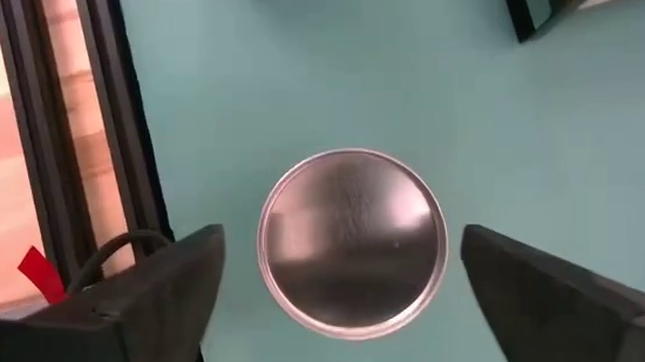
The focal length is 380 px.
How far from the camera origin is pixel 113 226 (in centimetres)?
22.4

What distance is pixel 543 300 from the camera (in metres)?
0.08

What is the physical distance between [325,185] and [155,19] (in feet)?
0.59

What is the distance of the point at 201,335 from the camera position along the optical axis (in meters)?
0.09

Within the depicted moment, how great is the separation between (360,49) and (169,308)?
0.652 ft

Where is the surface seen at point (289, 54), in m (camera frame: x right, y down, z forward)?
(-0.021, -0.078, 0.232)

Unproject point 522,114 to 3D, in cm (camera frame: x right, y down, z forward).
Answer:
(12.0, -4.0, 23.1)

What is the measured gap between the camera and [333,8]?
23.4 cm

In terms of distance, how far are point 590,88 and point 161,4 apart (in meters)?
0.27

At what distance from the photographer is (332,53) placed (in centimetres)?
23.2

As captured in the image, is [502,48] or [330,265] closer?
[330,265]

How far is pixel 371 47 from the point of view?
0.23 metres

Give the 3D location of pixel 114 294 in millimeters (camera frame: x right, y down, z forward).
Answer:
(-36, 20, 64)

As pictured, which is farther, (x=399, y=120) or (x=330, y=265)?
(x=399, y=120)

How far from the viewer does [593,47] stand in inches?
9.16

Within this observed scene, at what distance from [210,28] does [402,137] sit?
0.448 feet

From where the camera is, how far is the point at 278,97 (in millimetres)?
230

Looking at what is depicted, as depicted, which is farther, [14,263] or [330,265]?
[14,263]

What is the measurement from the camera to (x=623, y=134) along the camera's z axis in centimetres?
22.9

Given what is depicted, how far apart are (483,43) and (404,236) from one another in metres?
0.16

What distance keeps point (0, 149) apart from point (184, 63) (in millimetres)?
120
